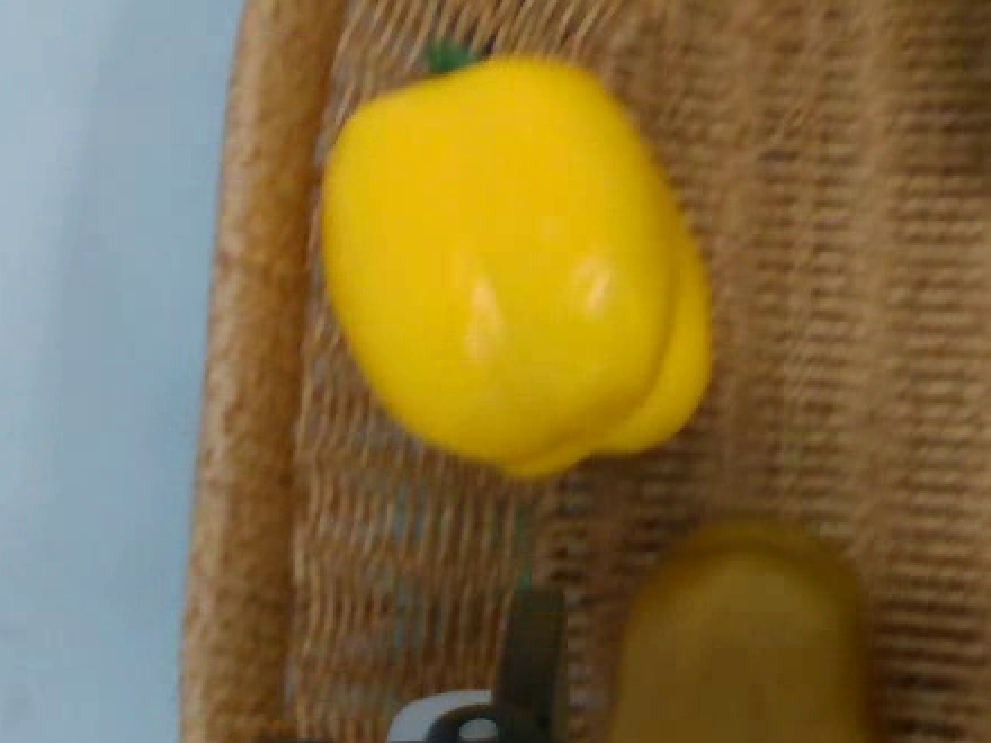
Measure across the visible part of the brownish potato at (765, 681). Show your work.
True span ≈ 4.6 cm
Edge pixels: (612, 705), (871, 665)
Span in pixels = √((871 − 612)² + (705 − 665)²) = 262 px
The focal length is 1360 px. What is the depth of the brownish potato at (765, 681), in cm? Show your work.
Depth = focal length × true span ÷ span in pixels = 1360 × 4.6 ÷ 262 = 23.9 cm
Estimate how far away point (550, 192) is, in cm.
24.4
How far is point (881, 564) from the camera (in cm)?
28.1
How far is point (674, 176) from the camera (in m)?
0.304
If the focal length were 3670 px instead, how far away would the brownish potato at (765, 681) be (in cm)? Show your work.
Depth = focal length × true span ÷ span in pixels = 3670 × 4.6 ÷ 262 = 64.4 cm
